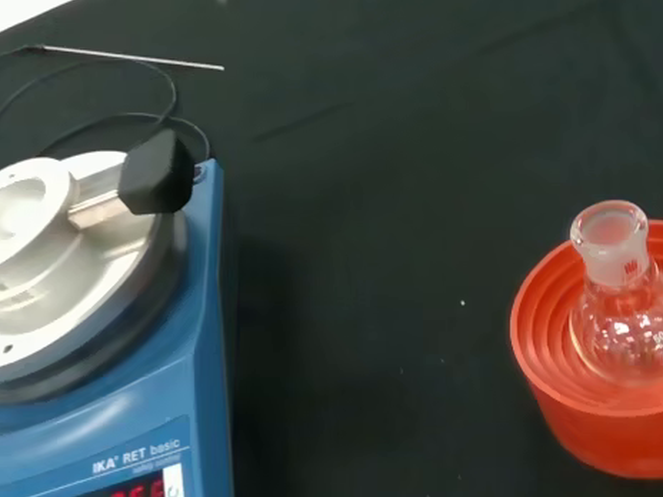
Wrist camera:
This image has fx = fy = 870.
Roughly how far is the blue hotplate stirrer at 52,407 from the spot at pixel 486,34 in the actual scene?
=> 358 millimetres.
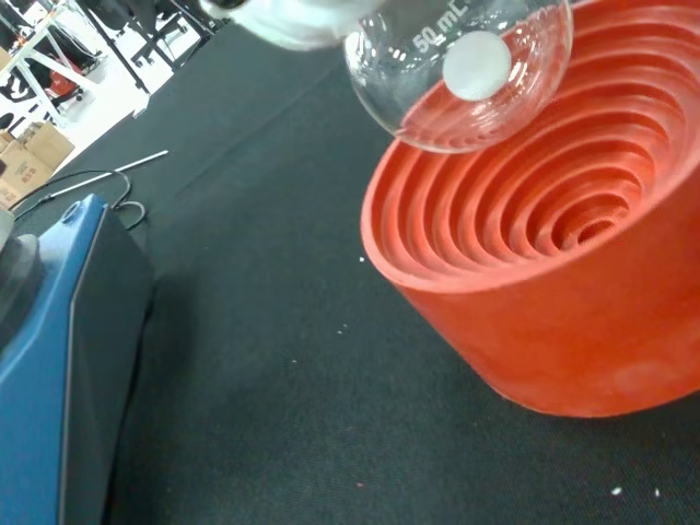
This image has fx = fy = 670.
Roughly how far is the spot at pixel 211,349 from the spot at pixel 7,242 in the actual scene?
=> 98 millimetres.
